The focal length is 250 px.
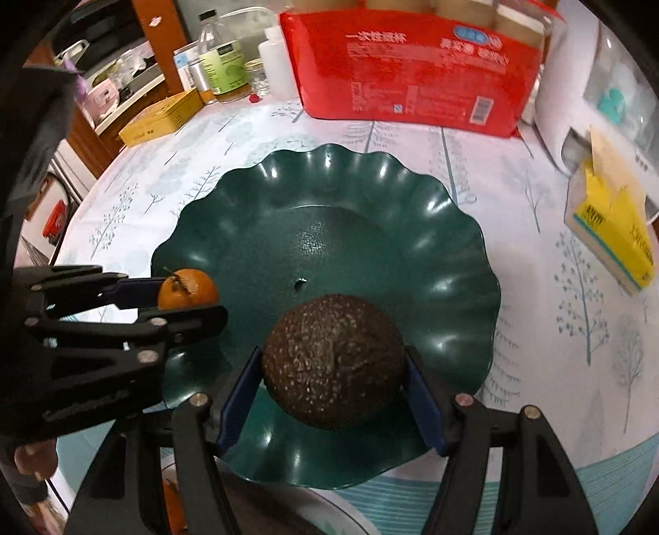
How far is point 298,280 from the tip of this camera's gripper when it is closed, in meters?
0.06

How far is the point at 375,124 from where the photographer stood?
0.25m

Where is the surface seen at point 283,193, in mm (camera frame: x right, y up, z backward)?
(-39, 74, -196)

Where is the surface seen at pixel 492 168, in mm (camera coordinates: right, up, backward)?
(171, 121, -206)

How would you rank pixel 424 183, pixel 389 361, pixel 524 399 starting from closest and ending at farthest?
1. pixel 389 361
2. pixel 524 399
3. pixel 424 183

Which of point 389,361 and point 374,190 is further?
point 374,190

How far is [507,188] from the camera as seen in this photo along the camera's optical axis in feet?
0.63

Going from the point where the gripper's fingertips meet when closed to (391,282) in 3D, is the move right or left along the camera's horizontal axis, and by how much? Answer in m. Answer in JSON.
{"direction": "right", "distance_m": 0.038}

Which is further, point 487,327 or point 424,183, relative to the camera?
point 424,183

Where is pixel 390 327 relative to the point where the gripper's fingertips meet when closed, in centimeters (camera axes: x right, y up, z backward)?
(2.2, 1.9, 3.5)

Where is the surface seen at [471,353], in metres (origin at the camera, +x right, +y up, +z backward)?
(0.076, -0.038, -0.117)

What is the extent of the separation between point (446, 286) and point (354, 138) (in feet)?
0.62

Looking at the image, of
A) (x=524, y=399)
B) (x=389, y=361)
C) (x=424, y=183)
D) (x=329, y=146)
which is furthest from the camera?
(x=329, y=146)

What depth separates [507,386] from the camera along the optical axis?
0.12 meters

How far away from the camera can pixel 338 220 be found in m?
0.18

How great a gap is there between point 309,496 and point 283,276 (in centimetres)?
14.5

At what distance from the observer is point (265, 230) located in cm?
18.7

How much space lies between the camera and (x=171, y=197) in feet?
0.77

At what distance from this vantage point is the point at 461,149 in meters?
0.22

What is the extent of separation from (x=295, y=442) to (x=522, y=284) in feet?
0.62

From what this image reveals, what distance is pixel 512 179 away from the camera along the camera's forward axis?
7.80 inches

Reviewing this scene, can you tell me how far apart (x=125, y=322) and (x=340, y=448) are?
0.691 ft

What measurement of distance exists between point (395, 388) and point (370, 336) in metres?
0.03

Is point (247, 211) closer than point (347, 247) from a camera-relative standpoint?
No

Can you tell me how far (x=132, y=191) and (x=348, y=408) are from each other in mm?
390

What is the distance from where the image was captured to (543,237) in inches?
6.54

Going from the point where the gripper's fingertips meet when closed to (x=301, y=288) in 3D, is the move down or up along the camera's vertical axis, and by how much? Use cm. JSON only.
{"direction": "up", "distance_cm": 3.3}
